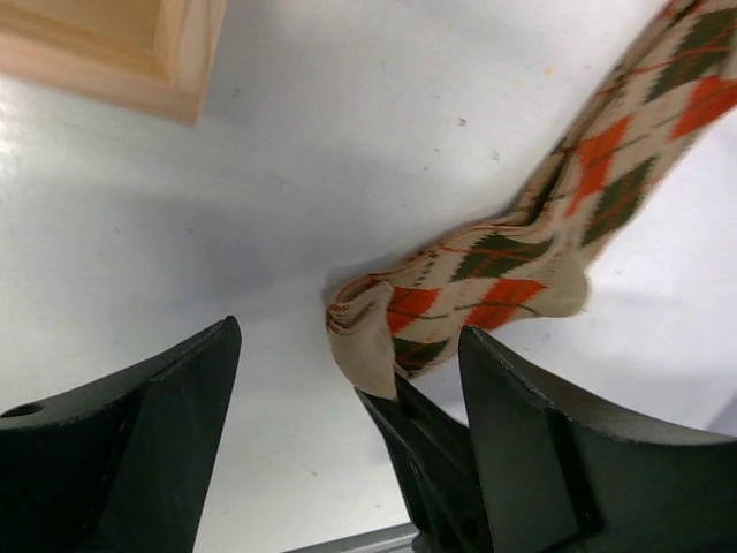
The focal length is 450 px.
pixel (x=411, y=505) distance to camera	0.219 meters.
pixel (x=549, y=464) distance to camera	0.076 meters.
pixel (x=130, y=225) distance to camera	0.145 meters.
